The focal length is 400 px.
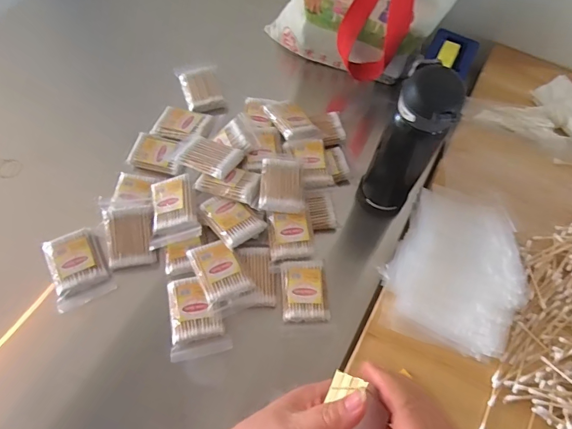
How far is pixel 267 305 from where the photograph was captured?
0.475m

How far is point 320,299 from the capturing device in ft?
1.576

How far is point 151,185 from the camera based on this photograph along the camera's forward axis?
529 millimetres

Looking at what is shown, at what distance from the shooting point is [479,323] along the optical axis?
41.0cm

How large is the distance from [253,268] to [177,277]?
3.62 inches

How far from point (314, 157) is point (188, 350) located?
29.6 centimetres

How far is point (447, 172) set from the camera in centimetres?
52.8

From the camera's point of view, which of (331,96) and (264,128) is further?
(331,96)

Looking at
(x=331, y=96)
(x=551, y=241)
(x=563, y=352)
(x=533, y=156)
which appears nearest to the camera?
(x=563, y=352)

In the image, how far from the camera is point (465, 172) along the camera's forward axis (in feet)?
1.720

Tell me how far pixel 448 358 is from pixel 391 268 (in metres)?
0.108

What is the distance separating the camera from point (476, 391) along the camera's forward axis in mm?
398

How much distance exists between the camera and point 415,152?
1.471 feet

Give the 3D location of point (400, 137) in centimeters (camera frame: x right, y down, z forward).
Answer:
(12.5, -8.3, 43.9)

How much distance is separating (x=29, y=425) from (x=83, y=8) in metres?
1.704

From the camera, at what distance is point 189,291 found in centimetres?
47.3

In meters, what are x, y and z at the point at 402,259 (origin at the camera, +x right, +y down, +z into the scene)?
(0.130, 0.050, 0.444)

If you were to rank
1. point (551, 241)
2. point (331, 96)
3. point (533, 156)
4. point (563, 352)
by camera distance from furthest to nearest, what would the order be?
point (331, 96), point (533, 156), point (551, 241), point (563, 352)

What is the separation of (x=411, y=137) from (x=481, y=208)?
14.1cm

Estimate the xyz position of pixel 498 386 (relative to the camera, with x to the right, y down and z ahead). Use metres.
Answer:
(0.214, 0.173, 0.396)

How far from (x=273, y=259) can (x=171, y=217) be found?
13.7cm

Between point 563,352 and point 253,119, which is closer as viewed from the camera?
point 563,352

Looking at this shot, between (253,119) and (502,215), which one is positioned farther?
(253,119)
